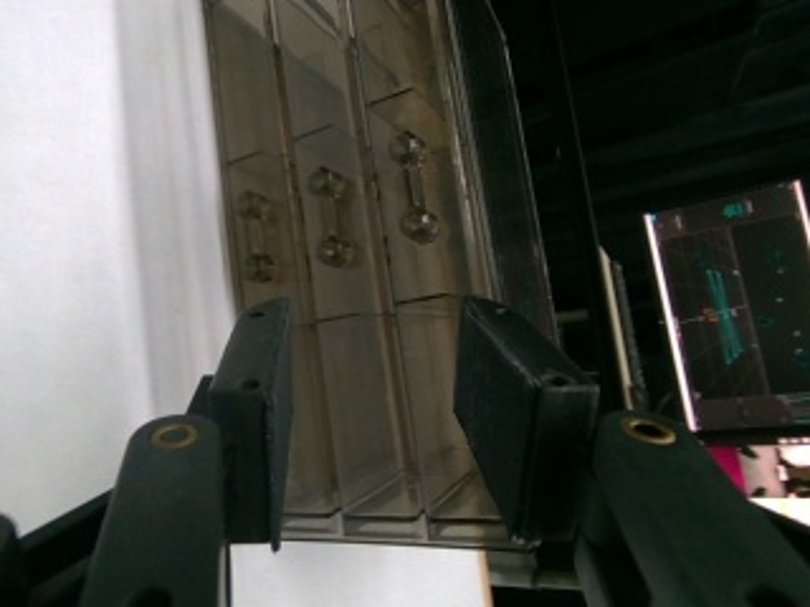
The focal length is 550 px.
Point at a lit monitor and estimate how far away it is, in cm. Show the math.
Pixel: (747, 304)
Edge pixels: (721, 199), (773, 425)
Size in the image = √((773 − 721)² + (425 − 199)²) = 232 px
Real size ≈ 57.5 cm
Depth = focal length × real size / size in the image = 550 × 57.5 / 232 = 136.3 cm
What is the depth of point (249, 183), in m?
0.22
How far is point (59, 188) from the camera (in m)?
0.17
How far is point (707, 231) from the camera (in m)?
1.41
